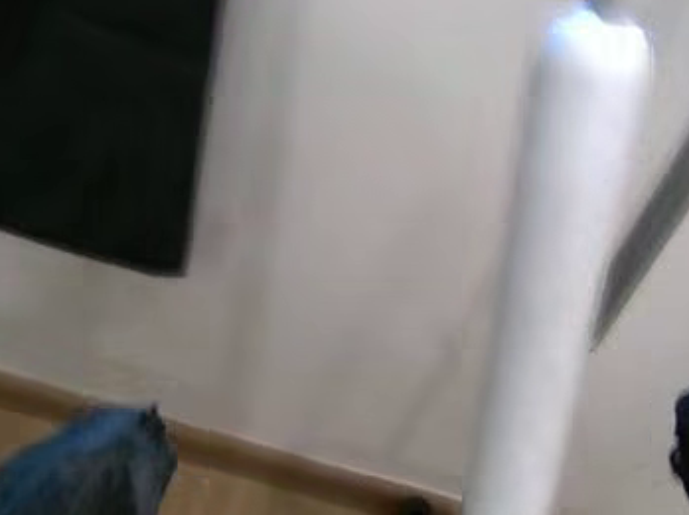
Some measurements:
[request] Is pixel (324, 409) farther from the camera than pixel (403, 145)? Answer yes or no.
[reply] yes
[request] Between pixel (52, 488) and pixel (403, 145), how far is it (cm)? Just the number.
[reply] 49.6
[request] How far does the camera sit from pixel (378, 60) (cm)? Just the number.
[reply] 51.5
